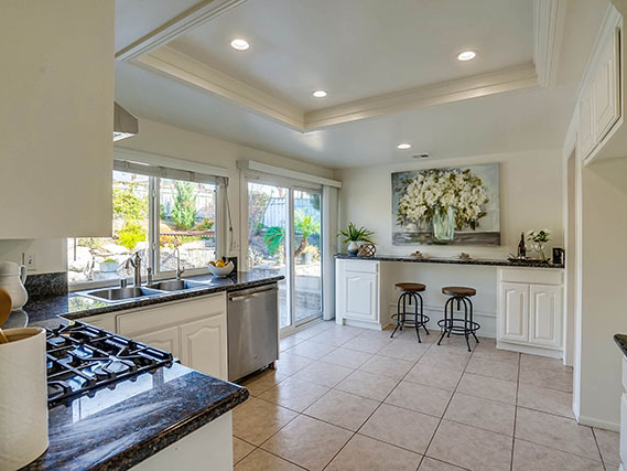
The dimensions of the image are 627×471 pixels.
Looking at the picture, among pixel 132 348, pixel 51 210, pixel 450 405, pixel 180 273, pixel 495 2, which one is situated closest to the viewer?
pixel 51 210

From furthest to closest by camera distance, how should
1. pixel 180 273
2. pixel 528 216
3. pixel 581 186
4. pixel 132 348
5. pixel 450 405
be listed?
1. pixel 528 216
2. pixel 180 273
3. pixel 450 405
4. pixel 581 186
5. pixel 132 348

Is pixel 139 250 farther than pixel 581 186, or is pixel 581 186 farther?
pixel 139 250

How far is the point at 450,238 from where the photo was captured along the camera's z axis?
175 inches

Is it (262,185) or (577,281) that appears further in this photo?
(262,185)

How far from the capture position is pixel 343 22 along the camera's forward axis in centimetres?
176

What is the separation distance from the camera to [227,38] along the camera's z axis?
1919 millimetres

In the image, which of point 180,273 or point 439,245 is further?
point 439,245

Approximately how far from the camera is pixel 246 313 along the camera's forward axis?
302 centimetres

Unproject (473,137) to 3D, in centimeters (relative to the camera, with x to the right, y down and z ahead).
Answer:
(164, -100, 345)

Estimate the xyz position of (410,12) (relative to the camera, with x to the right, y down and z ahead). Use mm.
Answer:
(480, -1098, 1673)

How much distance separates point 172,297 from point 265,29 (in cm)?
177

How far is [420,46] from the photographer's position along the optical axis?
1.97 meters

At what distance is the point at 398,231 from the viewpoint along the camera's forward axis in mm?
4851

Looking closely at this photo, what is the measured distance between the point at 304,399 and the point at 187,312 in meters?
1.14

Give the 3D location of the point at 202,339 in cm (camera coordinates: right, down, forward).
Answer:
(-85, 79, 264)

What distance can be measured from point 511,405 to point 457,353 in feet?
3.61

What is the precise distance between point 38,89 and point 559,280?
419 centimetres

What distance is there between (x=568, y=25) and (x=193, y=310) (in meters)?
2.79

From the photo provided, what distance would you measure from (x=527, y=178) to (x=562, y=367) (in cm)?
212

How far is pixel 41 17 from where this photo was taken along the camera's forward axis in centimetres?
68

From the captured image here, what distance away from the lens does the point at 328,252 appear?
5.12m

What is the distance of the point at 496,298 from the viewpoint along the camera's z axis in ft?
13.6
